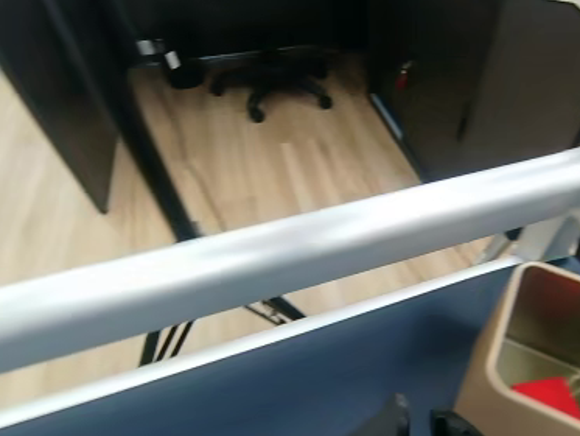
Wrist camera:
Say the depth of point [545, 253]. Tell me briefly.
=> 24.0 centimeters or so.
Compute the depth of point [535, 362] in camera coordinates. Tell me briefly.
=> Roughly 20.1 centimeters from the viewpoint.
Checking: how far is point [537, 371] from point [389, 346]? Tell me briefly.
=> Straight line: 9.0 centimeters.
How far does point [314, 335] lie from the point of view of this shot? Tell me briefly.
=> Its depth is about 23.8 centimeters.
